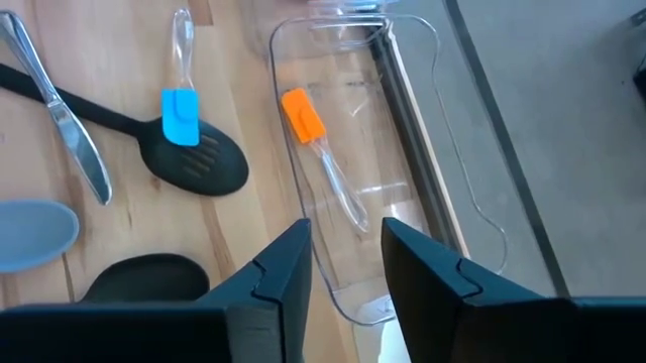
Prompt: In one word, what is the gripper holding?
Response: Nothing

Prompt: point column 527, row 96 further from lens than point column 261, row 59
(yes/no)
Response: yes

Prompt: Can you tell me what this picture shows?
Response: A dark gripper is over a wooden surface with a clear tray holding an orange spatula, alongside a blue spatula, a knife and some black utensils.

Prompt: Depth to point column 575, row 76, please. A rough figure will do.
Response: approx. 6 feet

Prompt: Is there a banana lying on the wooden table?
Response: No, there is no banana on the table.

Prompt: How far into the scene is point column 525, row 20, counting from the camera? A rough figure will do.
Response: approx. 6 feet

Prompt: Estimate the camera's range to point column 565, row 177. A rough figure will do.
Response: approx. 5 feet

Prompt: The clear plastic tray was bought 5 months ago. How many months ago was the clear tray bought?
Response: 5 months ago

